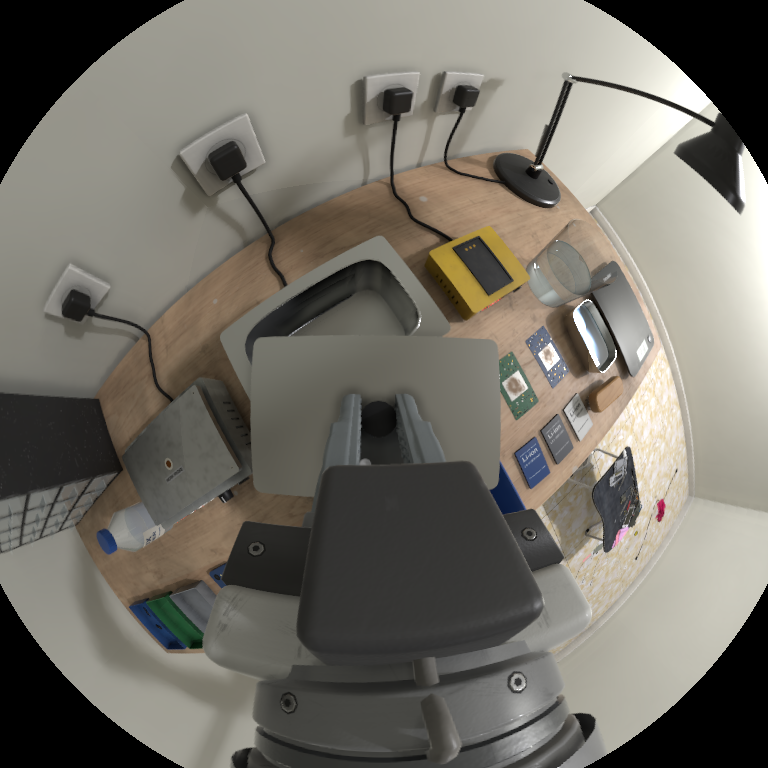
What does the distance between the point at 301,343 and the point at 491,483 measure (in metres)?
0.171

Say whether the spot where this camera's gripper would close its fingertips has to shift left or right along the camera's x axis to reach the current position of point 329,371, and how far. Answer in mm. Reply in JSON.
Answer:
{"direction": "left", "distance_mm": 33}

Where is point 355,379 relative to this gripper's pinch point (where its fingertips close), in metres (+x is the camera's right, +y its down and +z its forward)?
(-0.015, -0.017, 0.005)

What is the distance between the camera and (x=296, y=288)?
0.219 metres

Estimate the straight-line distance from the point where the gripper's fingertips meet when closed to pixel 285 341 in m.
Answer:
0.079

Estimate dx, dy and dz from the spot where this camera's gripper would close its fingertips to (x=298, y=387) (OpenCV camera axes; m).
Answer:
(-0.054, -0.012, 0.003)

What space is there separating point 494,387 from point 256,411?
17.1cm

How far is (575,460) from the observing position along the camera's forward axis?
1.150 ft

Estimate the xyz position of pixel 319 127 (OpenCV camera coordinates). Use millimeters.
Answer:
(-84, -335, 215)

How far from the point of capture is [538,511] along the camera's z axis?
4.021 feet

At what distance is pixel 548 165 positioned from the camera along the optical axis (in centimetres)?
54.0

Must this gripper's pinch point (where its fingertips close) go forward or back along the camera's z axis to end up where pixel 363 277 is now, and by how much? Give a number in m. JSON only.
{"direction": "forward", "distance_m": 0.089}

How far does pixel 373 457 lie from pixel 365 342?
0.255 ft

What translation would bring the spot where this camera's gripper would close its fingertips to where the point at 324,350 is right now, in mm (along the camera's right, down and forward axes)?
(-36, -37, 6)

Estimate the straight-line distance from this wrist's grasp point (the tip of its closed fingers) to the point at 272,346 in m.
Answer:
0.085

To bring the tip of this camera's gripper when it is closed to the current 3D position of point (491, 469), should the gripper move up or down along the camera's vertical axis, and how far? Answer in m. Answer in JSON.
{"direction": "down", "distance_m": 0.049}

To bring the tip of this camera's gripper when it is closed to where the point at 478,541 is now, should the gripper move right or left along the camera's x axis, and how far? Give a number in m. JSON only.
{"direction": "right", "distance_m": 0.018}

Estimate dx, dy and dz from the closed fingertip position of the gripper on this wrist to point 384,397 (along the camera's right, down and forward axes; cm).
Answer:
(0.4, -0.5, 0.5)

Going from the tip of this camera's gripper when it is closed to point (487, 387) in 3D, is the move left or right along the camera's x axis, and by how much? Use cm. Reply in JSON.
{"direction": "right", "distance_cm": 7.9}

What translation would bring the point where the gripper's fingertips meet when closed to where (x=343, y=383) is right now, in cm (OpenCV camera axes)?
(-2.3, -1.4, 0.5)
